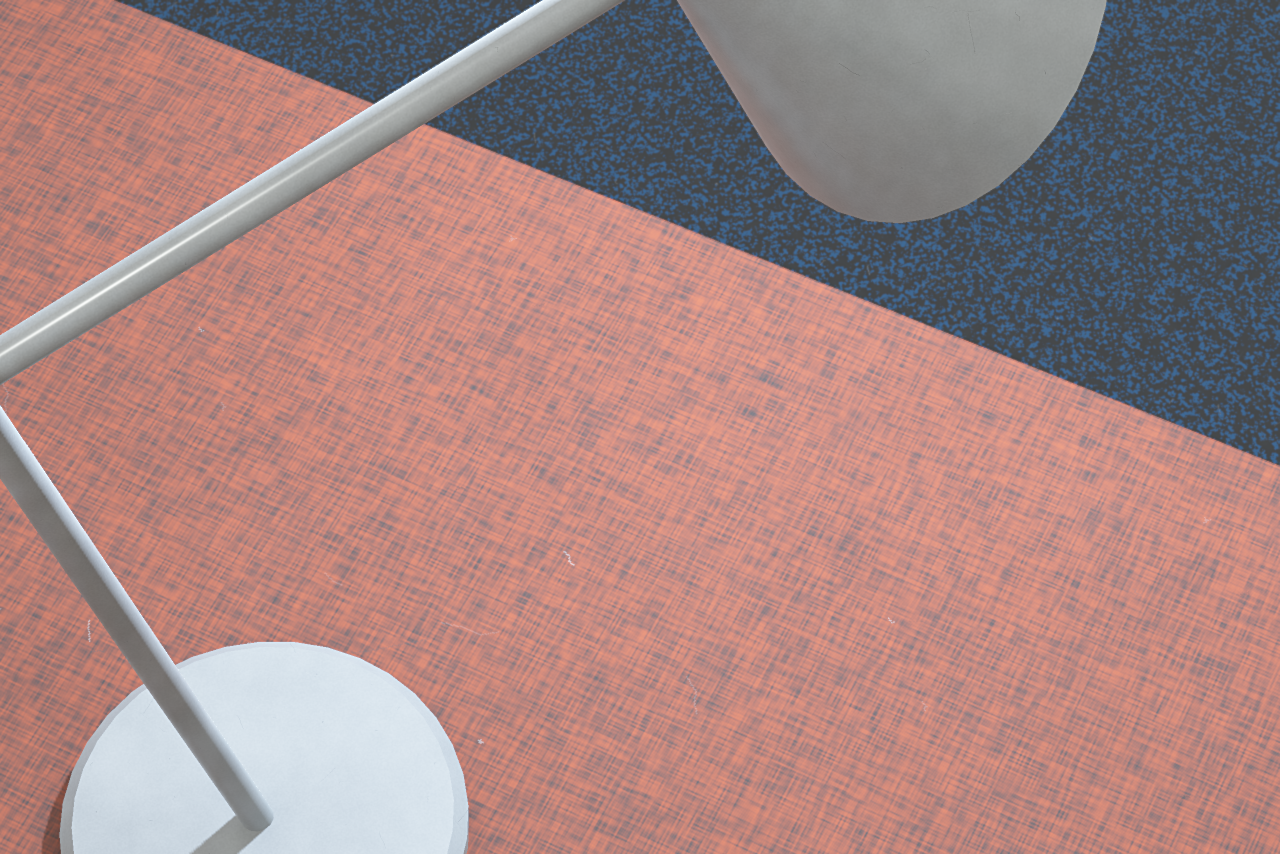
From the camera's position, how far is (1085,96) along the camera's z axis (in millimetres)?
2403

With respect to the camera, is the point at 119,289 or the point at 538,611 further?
the point at 538,611

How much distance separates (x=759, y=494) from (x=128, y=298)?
432 millimetres

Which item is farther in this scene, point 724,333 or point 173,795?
point 724,333

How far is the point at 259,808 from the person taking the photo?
1.253 meters

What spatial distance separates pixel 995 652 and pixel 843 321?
0.521 ft

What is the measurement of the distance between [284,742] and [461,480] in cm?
13.8

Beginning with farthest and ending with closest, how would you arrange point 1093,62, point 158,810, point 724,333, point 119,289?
point 1093,62, point 724,333, point 158,810, point 119,289

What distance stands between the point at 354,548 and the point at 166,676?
0.206 metres

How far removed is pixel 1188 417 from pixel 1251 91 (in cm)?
27.1

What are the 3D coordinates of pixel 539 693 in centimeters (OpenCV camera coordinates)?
(-3.7, 9.9, 131.6)

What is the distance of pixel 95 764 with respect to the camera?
1279mm

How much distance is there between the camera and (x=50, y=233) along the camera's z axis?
142.8 cm

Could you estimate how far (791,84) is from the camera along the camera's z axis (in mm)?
986

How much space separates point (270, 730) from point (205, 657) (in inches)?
1.58

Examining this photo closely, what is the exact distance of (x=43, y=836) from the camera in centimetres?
128.4

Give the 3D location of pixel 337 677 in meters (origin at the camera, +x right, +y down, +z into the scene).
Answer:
(-0.111, 0.092, 1.299)

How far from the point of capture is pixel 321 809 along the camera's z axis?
1.270 metres

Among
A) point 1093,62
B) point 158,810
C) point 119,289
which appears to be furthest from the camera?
point 1093,62

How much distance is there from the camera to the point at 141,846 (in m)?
1.262

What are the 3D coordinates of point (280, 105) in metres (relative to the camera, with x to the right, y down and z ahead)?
(-0.149, -0.133, 1.463)

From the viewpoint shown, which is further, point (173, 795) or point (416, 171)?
point (416, 171)

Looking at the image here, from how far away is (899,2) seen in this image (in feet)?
3.173
